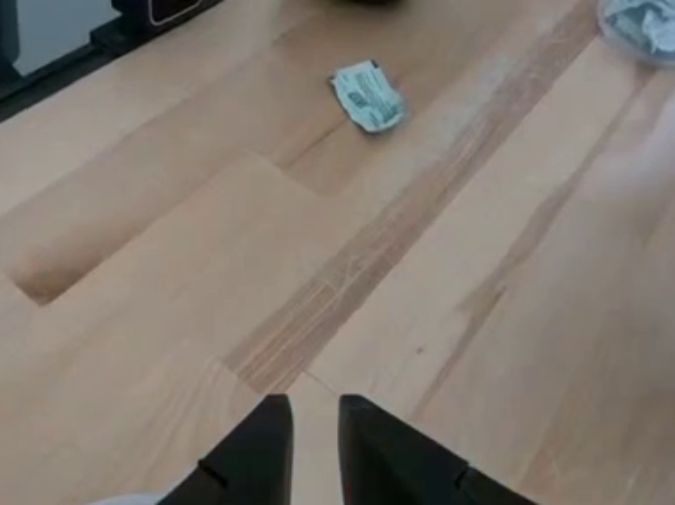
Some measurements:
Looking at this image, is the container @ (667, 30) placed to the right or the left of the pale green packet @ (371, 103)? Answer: Right.
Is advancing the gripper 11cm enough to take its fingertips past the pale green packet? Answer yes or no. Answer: No.
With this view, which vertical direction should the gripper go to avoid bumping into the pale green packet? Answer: Down.
